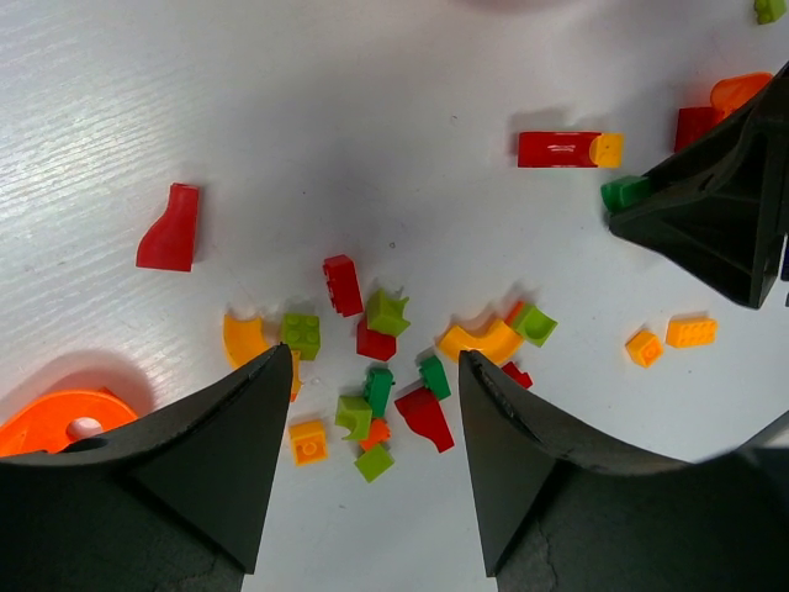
**In the camera image, which one lacks the other on its left side: the green brick at pixel (374, 463) or the yellow brick at pixel (686, 332)?**
the green brick

**Does nudging the green brick at pixel (374, 463) toward the right edge of the picture mean closing in on the yellow brick at pixel (686, 332) sideways?**
yes

**Which of the yellow brick at pixel (686, 332) or the green brick at pixel (374, 463) would a wiper moving downward from the image's top border reach sooner?**
the yellow brick

